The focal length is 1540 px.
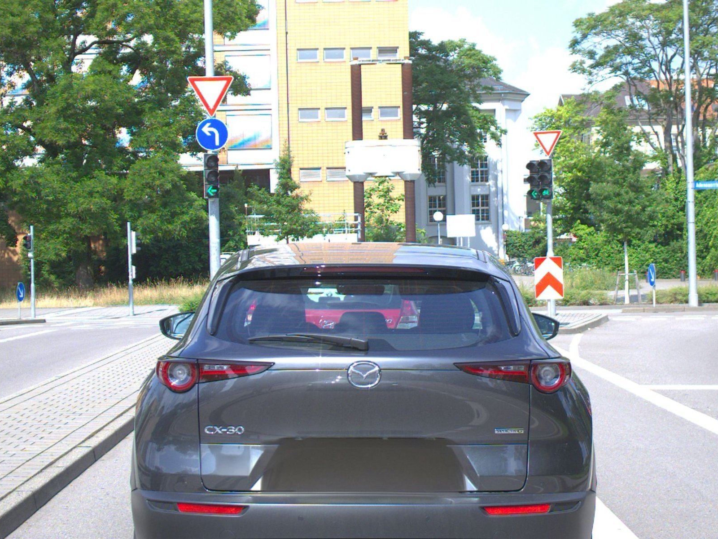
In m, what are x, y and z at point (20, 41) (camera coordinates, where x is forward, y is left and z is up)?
(66.18, 14.59, 9.76)

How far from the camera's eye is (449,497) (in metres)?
5.35

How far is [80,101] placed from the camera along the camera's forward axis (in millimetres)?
64687

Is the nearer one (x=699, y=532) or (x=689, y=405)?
(x=699, y=532)

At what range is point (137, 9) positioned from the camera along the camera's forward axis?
65.4 meters

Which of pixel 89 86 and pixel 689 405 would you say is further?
pixel 89 86

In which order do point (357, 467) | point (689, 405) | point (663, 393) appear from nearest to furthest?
point (357, 467)
point (689, 405)
point (663, 393)

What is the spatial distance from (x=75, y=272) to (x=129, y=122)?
26.3 feet

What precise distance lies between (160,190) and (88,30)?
55.0ft

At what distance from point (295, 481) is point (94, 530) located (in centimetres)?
345

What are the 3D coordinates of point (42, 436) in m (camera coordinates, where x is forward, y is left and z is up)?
(11.42, 2.35, -1.23)

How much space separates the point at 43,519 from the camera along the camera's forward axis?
8656 mm

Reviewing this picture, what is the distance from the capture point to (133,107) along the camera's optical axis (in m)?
66.1

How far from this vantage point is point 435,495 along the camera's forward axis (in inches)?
222

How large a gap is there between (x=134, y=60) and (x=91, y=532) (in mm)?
69441

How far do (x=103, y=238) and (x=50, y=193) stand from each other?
630 cm

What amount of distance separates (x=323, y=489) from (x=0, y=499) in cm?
372

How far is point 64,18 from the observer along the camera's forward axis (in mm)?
65383

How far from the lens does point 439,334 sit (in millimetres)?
6152

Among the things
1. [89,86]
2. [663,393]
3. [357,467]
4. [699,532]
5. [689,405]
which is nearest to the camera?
[357,467]

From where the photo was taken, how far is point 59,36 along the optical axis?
6480cm

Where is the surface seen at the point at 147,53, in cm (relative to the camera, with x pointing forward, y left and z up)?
(7719, 1061, 1076)

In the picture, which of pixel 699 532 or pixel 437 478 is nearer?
pixel 437 478
